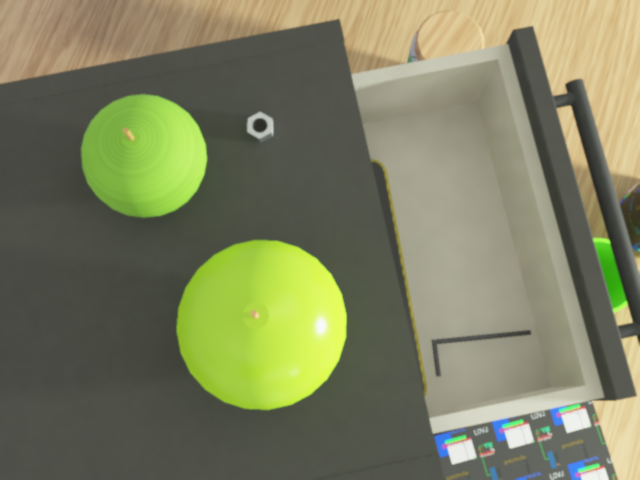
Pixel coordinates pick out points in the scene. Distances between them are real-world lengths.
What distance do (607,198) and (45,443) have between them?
1.104 feet

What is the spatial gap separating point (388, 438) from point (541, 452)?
0.42m

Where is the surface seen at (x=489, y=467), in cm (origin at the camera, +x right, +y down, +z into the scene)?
(16.2, 21.7, 75.1)

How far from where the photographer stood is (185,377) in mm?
392

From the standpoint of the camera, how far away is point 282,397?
0.34 meters

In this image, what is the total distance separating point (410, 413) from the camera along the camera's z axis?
388 mm

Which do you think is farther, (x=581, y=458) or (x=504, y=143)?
(x=581, y=458)

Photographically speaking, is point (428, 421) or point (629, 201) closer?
point (428, 421)

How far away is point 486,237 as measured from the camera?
1.651 ft

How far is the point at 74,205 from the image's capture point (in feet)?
1.35

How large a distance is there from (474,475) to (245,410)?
42.8cm

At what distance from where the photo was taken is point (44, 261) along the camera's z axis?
1.328 feet

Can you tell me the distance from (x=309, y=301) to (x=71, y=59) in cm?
63.5

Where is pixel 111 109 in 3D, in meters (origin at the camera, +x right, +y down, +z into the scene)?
(-0.098, -0.061, 0.369)

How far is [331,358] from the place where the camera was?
34.4cm

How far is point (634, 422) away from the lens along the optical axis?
0.78 metres

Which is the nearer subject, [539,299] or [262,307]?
[262,307]
